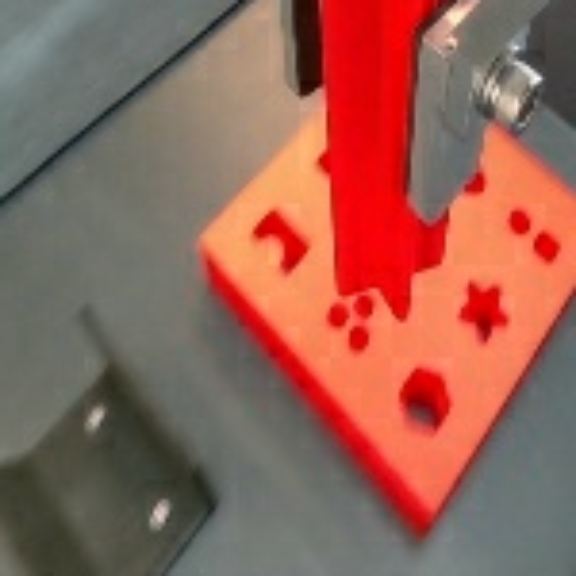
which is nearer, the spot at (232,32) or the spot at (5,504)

the spot at (5,504)

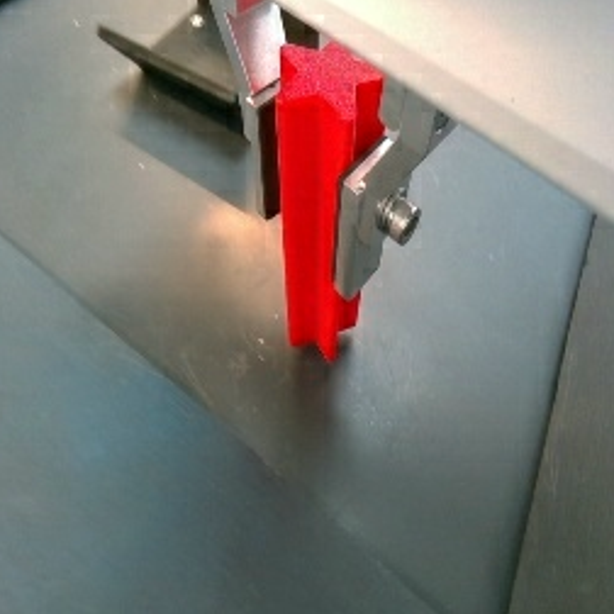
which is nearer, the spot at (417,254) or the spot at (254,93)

the spot at (254,93)

